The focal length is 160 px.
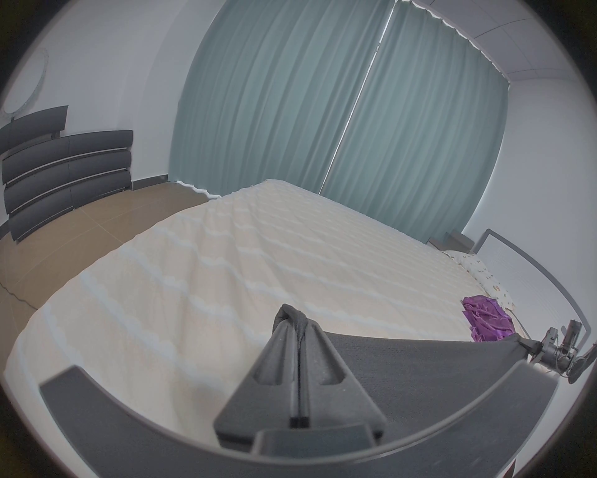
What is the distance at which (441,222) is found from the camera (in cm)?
139.4

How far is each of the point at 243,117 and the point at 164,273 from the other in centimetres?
156.3

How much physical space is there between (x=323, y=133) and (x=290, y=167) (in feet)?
1.349

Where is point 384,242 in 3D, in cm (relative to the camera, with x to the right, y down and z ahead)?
(40.4, 1.7, 69.8)

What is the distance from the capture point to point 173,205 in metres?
1.140

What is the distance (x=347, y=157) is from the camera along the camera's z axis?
1246mm

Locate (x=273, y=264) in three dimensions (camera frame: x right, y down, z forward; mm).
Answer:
(-46, 49, 299)

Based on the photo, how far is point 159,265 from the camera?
18.9cm

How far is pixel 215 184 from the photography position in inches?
59.93

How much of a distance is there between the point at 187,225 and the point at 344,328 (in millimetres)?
345

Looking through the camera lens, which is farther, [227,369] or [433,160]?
[433,160]

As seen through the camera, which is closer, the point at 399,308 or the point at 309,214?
the point at 399,308

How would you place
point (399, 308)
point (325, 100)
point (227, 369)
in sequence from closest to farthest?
1. point (227, 369)
2. point (399, 308)
3. point (325, 100)

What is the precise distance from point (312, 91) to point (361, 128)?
0.517 metres

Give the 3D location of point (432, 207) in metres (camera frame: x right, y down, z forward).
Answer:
(1.358, -0.322, 1.331)

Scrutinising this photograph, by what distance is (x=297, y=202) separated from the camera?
0.735 m

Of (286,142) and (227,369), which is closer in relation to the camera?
(227,369)

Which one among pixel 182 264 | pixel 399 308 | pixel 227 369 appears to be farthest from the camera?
pixel 399 308

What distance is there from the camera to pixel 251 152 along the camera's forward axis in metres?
1.347

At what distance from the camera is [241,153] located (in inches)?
53.49

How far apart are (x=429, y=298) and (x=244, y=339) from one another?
20.06 inches

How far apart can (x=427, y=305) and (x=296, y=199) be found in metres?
0.669

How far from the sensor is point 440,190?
1241 mm
